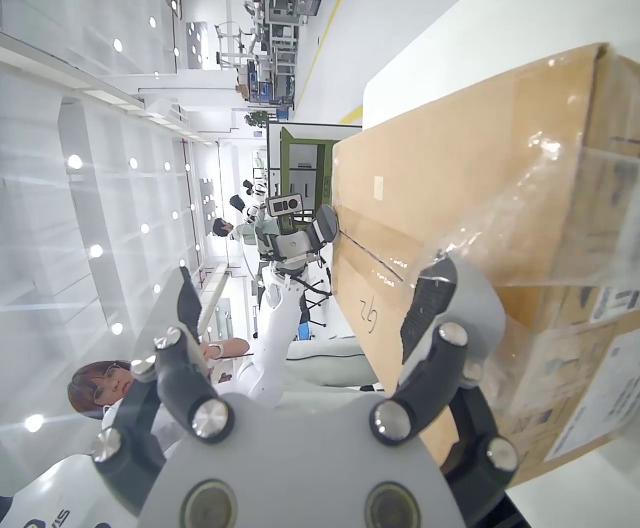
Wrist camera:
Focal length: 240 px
Measured from the camera, the tape at (544, 200) is 0.3 feet away.
As the crow flies, the surface at (75, 104) to the tape at (544, 200) is 20.3 feet.
The z-distance from the camera to the surface at (75, 104) is 11.6 feet.
Of the surface at (70, 263) and the surface at (198, 54), the camera is farther from the surface at (198, 54).
